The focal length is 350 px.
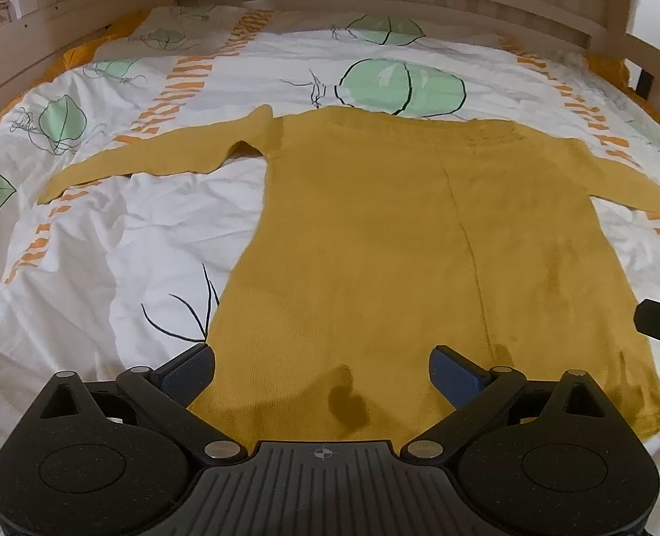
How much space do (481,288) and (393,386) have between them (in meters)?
0.111

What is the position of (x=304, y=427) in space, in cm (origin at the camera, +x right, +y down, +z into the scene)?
(-1.5, 9.5, 19.0)

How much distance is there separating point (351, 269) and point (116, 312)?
200 mm

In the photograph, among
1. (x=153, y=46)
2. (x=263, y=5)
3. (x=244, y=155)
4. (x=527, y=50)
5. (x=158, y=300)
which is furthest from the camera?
(x=263, y=5)

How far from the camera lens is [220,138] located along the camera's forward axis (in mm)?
416

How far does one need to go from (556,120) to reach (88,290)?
0.724 m

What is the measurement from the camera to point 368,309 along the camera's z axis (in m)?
0.243

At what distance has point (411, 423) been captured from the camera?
0.618 ft

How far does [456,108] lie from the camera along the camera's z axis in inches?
19.29

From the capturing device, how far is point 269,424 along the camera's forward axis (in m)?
0.189

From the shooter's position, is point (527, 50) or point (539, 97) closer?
point (539, 97)

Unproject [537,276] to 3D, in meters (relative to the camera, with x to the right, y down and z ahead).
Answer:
(0.178, 0.007, 0.256)

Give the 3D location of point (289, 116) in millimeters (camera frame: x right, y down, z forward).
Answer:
(-58, -221, 464)

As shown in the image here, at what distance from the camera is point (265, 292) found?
0.825 feet

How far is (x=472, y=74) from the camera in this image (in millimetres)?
595

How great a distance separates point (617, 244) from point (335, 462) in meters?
0.412

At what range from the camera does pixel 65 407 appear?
0.069 meters

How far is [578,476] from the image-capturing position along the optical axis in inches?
1.69

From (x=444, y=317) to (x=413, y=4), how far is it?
3.978 ft

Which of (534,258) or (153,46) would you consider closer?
(534,258)

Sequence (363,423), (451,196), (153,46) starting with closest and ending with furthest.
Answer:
(363,423) < (451,196) < (153,46)

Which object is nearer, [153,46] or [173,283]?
[173,283]

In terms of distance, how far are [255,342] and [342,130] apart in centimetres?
31.6
